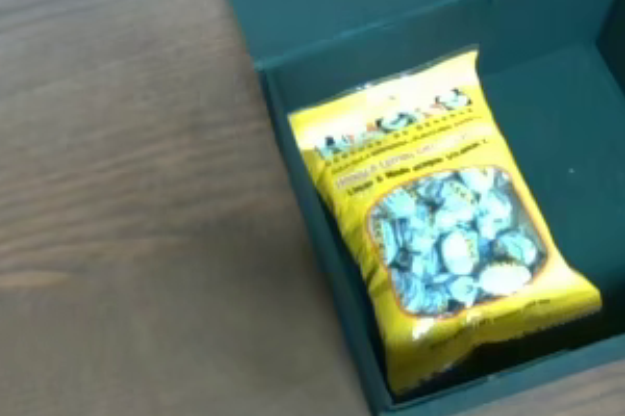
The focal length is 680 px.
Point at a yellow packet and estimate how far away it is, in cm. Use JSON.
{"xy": [471, 281], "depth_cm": 33.6}
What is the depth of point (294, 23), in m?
0.35
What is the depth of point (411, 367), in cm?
33.7
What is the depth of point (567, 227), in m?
0.37
